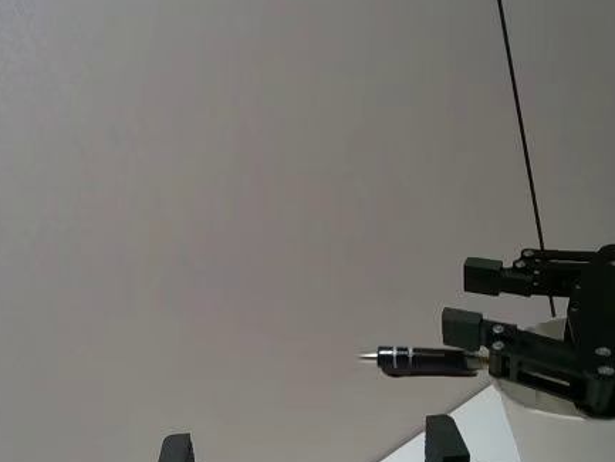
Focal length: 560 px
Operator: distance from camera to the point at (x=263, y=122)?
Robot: 354 mm.
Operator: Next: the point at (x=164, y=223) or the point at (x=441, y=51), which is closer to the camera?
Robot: The point at (x=164, y=223).
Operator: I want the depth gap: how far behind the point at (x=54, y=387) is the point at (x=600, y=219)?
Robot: 234 mm.
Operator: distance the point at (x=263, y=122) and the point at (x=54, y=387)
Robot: 197 mm.
